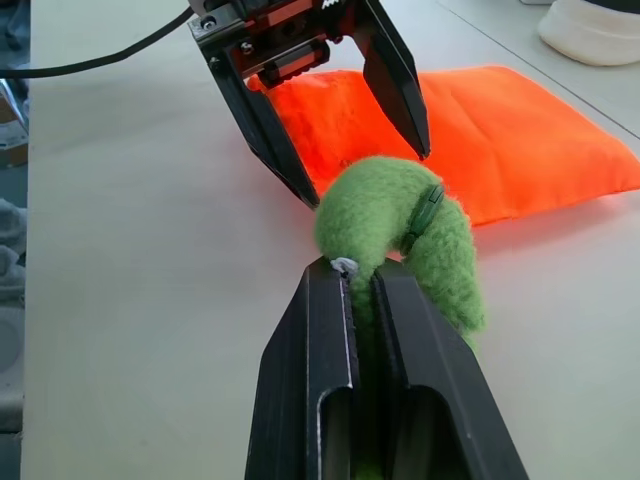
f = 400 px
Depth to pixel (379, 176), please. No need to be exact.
Approximately 10 centimetres
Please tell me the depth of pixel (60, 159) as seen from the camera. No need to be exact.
Approximately 25 centimetres
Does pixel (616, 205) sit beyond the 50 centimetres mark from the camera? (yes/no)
No
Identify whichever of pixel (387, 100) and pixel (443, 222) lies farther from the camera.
Pixel (387, 100)
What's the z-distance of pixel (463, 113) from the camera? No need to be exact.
Approximately 23 centimetres
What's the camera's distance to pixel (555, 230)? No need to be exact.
Approximately 21 centimetres
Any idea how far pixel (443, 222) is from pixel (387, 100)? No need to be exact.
Approximately 10 centimetres
